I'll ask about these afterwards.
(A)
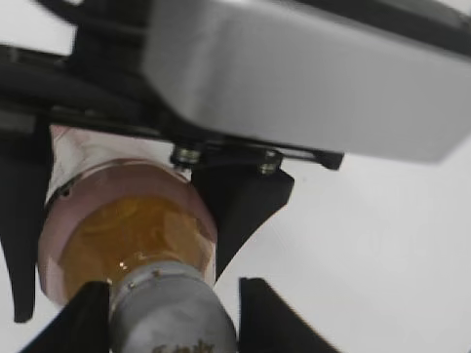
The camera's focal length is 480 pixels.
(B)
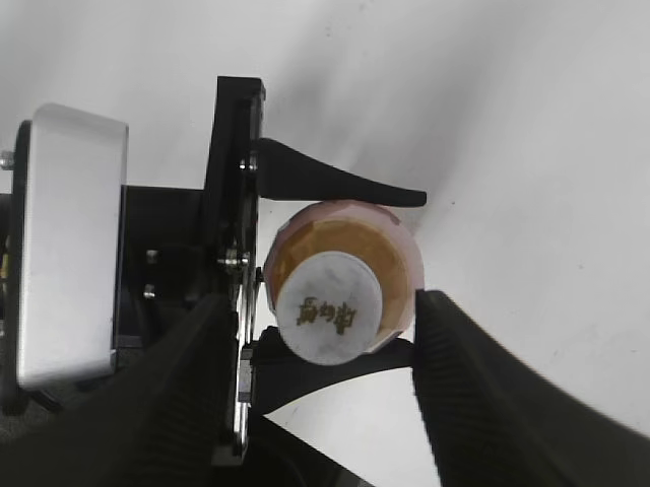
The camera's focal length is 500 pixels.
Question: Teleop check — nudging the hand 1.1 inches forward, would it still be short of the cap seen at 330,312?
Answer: no

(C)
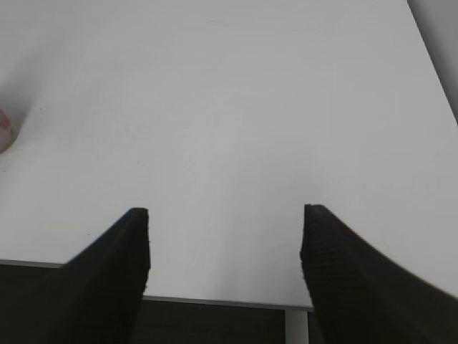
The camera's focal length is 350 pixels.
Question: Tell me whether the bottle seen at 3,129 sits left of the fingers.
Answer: yes

